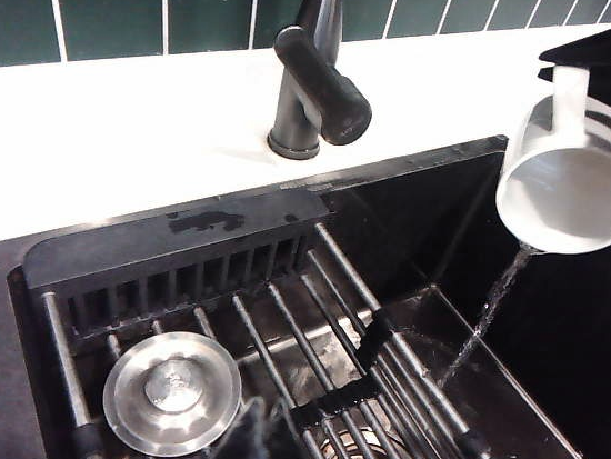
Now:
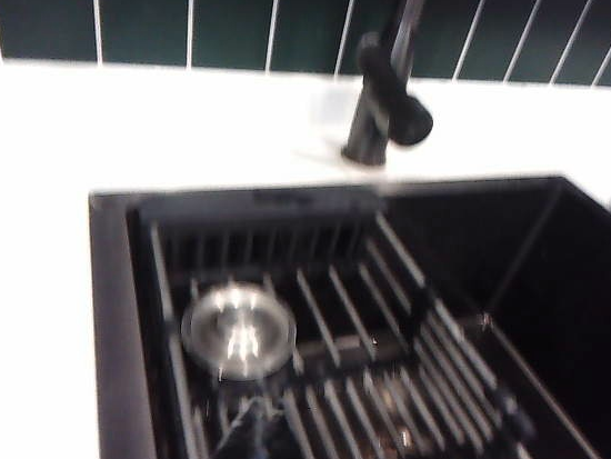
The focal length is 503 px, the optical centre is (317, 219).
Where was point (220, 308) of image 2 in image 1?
[148, 370]
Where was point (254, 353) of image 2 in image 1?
[197, 417]
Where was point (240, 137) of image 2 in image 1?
[144, 137]
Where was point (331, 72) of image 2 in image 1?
[245, 47]
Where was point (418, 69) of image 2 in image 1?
[347, 31]
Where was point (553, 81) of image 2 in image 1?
[487, 29]
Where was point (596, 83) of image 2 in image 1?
[528, 26]
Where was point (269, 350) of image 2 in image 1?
[214, 409]
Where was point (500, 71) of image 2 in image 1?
[432, 23]
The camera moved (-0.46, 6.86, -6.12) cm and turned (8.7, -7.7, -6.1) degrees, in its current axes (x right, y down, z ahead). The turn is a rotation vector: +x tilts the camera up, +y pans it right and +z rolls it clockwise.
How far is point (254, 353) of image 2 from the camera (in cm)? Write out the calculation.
Match in image 1: (197, 417)
Lens distortion: small
Corrected for the turn = (197, 417) rotated by (-8.7, 7.7, 6.1) degrees = (235, 493)
Disparity in y = 493 - 353 = 140 px
Pixels from centre = 493 - 219 = 274 px
Depth = (focal length * move down - pixels from centre * move ahead) / disparity = (503 * 6.86 - 274 * (-6.12)) / 140 = (3450.58 - (-1676.88)) / 140 = 5127.46 / 140 = 36.6 cm
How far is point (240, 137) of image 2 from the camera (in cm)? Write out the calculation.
Match in image 1: (144, 137)
Lens distortion: small
Corrected for the turn = (144, 137) rotated by (-8.7, 7.7, 6.1) degrees = (224, 202)
Disparity in y = 202 - 137 = 65 px
Pixels from centre = 202 - 219 = -17 px
Depth = (focal length * move down - pixels from centre * move ahead) / disparity = (503 * 6.86 - (-17) * (-6.12)) / 65 = (3450.58 - 104.04) / 65 = 3346.54 / 65 = 51.5 cm
